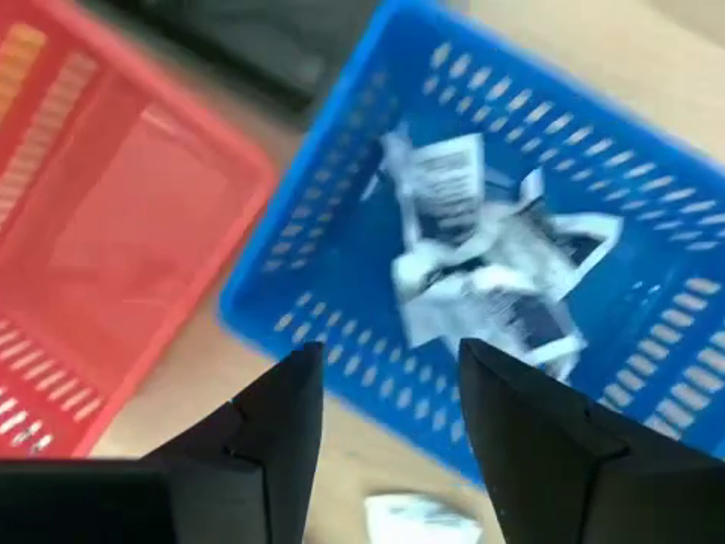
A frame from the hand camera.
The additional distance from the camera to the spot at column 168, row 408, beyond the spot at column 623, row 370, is 3 cm.
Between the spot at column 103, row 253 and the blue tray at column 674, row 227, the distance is 23 cm.
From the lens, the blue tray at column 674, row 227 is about 17 cm away.
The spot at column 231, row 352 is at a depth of 22 cm.
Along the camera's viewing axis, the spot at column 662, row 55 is 18 cm out.
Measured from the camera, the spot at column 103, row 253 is 21 cm away.
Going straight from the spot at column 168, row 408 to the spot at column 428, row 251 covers 14 cm.
